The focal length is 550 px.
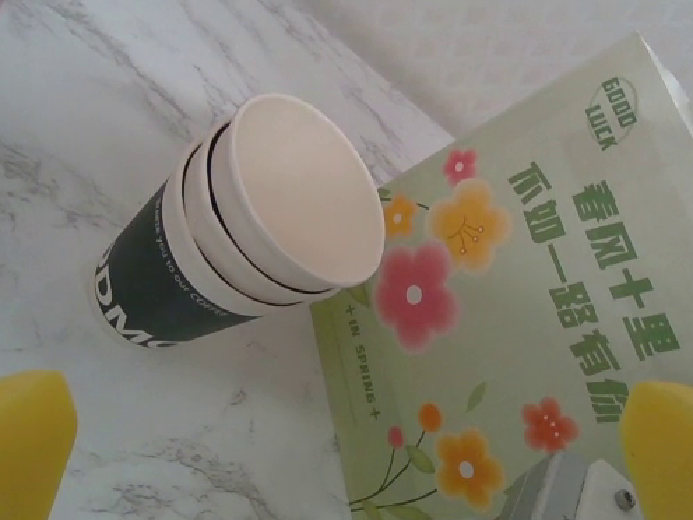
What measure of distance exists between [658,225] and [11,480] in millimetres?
258

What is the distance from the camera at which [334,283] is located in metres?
0.21

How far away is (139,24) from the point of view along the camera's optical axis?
38.8cm

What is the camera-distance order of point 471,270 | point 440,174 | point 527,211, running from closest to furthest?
point 527,211 → point 471,270 → point 440,174

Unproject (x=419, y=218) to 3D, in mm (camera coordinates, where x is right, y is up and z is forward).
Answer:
(46, 26, 344)

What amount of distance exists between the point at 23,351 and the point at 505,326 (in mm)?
240

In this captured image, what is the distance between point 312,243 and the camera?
26.5 centimetres

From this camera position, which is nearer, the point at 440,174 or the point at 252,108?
the point at 252,108

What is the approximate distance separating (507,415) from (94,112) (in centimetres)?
30.0

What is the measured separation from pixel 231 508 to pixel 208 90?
0.960 feet

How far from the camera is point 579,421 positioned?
26.9cm

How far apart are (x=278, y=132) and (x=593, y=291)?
16.9 centimetres

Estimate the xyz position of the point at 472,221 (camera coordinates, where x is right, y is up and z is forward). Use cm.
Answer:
(7.3, 2.2, 31.7)

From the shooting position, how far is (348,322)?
384 millimetres

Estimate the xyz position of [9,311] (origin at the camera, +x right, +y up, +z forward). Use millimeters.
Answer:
(-158, -24, 255)

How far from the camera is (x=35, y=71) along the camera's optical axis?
12.26 inches

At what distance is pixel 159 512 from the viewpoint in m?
0.27

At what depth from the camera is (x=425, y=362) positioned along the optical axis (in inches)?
13.17

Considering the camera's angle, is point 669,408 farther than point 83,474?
No

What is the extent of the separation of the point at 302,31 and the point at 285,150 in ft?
1.15

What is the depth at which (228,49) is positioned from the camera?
45.3 cm

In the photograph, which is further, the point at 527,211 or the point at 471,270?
the point at 471,270

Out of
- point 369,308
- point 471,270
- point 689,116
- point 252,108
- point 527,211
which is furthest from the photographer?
point 369,308
